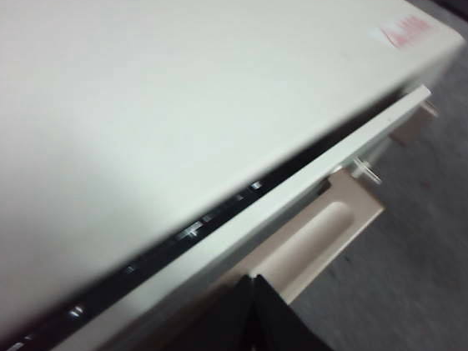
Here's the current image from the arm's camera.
[request] How far am I from the handle at (331, 231), measured at the fingertips? Reply in plain English.
[reply] About 3.6 cm from the handle at (331, 231).
